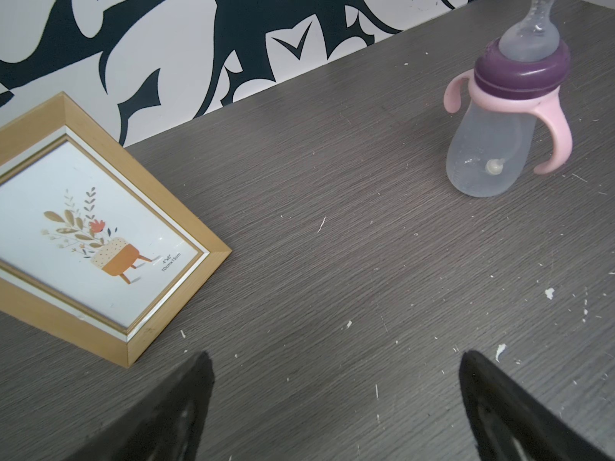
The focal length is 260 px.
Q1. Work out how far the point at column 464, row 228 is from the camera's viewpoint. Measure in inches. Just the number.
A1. 10.8

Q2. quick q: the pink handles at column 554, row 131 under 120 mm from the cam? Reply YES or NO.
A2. NO

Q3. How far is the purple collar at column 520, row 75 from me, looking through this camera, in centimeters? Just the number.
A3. 17.9

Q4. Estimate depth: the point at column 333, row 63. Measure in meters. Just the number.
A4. 0.520

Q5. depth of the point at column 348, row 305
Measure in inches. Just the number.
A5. 10.4

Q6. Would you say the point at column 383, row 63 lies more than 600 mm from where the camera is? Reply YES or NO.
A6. NO

